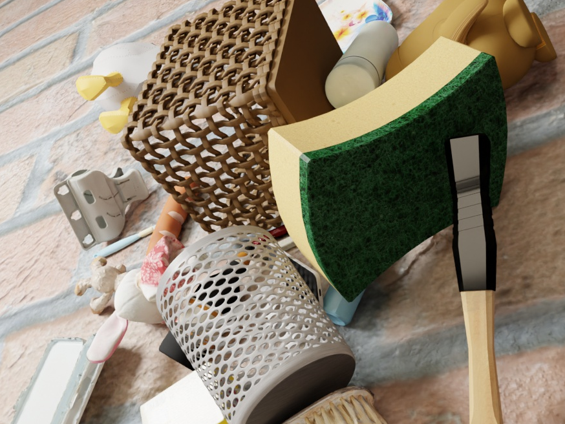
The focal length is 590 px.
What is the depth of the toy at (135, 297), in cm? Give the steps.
Edge pixels: (173, 234), (91, 361)
Real span across the view ≈ 20.1 cm
Span in the image = √((173 - 91)² + (361 - 234)²) = 151 px
Depth = focal length × real span / span in the image = 590 × 20.1 / 151 = 78.5 cm
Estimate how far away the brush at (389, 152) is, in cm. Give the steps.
Edge pixels: (283, 223), (506, 104)
Real span across the view ≈ 26.7 cm
Span in the image = √((506 - 283)² + (223 - 104)²) = 253 px
Depth = focal length × real span / span in the image = 590 × 26.7 / 253 = 62.3 cm
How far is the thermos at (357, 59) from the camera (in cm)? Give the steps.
Edge pixels: (392, 25), (333, 107)
Real span across the view ≈ 14.3 cm
Span in the image = √((392 - 333)² + (107 - 25)²) = 101 px
Depth = focal length × real span / span in the image = 590 × 14.3 / 101 = 83.5 cm
